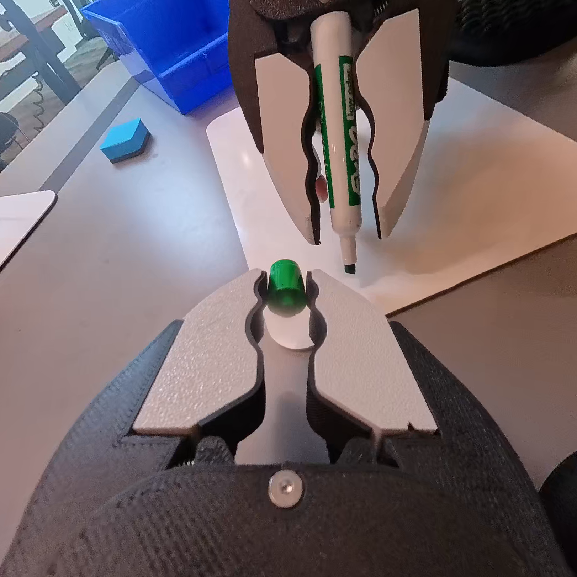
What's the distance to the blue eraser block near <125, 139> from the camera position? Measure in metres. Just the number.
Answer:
0.352
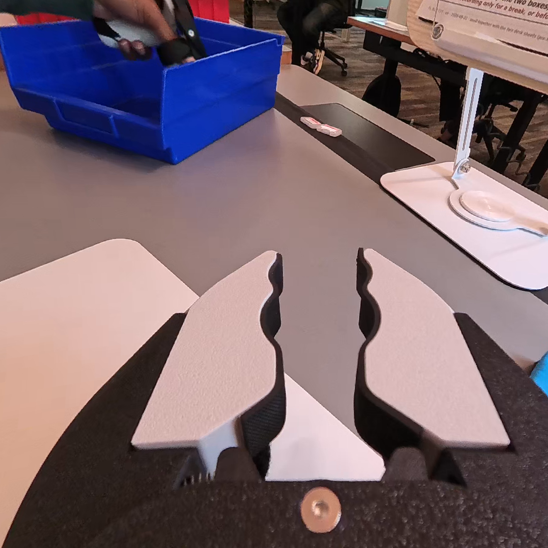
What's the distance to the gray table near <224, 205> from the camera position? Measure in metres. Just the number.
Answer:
0.357
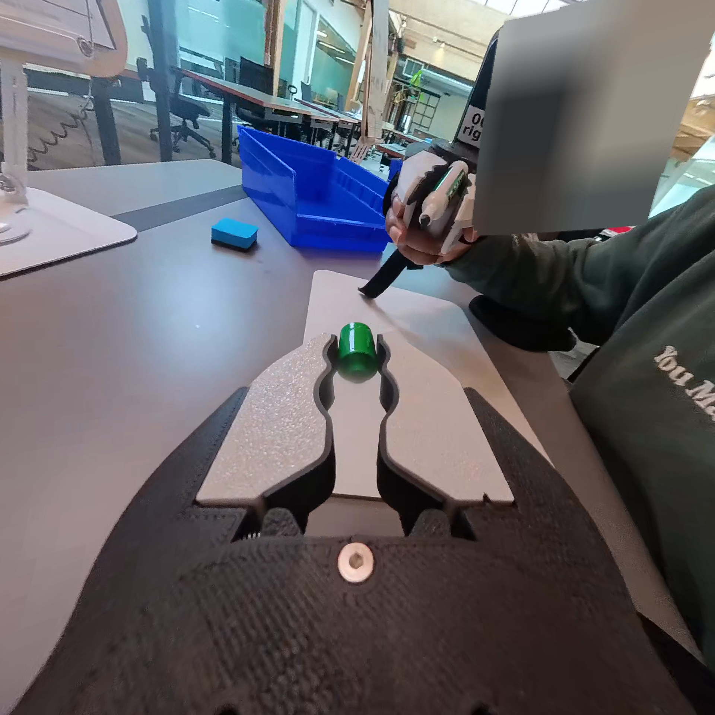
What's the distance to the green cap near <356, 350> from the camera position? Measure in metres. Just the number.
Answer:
0.123
